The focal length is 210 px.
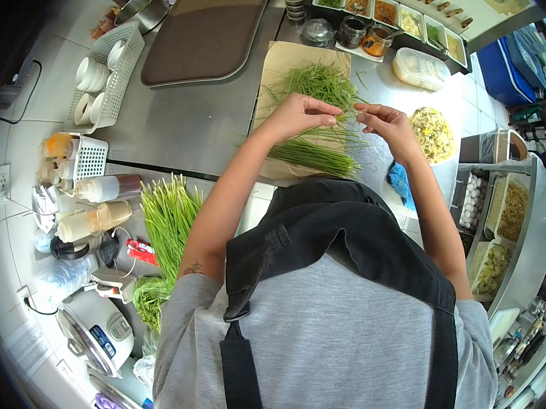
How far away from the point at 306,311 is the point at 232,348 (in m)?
0.069

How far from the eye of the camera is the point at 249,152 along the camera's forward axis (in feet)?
1.018

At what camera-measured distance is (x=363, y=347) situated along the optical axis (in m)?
0.126

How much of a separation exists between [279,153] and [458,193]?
106.2 centimetres

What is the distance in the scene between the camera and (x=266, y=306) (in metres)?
0.158

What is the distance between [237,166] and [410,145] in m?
0.271

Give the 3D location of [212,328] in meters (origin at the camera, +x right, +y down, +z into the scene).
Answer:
(-0.057, 0.111, 0.161)

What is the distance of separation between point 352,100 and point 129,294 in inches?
33.49

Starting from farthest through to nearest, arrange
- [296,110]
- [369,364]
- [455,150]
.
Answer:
[455,150], [296,110], [369,364]

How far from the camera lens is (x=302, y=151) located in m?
0.444

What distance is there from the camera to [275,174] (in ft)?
1.432

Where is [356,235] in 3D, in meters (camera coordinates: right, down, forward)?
(0.090, 0.033, 0.215)

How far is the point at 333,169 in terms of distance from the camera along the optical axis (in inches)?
17.10

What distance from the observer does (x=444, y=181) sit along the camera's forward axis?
41.0cm

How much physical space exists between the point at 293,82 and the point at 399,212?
15.81 inches

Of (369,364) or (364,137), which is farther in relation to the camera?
(364,137)

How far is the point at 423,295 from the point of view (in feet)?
0.461

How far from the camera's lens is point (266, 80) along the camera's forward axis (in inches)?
17.36

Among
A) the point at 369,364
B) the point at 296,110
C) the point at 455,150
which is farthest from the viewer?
the point at 455,150

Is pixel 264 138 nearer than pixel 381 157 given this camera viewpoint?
Yes

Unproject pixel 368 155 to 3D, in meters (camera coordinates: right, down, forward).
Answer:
(0.215, -0.114, 0.436)

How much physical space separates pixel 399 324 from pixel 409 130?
0.936 feet

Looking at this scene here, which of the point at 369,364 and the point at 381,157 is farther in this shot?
the point at 381,157
